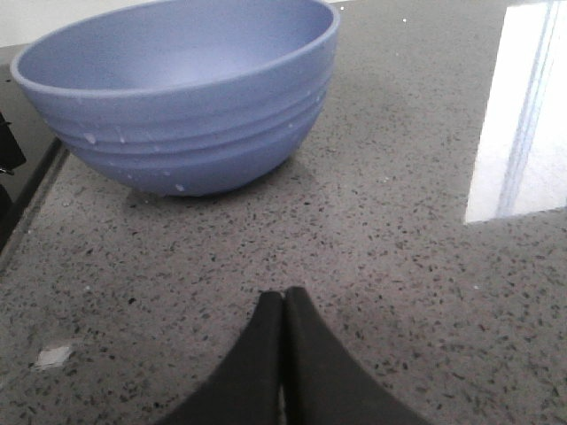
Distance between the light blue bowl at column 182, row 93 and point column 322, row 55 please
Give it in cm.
6.1
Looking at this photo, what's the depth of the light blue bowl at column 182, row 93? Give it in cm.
14.9
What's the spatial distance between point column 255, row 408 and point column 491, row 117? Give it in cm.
25.2
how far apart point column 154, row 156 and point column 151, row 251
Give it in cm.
5.1
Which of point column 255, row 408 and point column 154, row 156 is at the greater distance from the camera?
point column 154, row 156
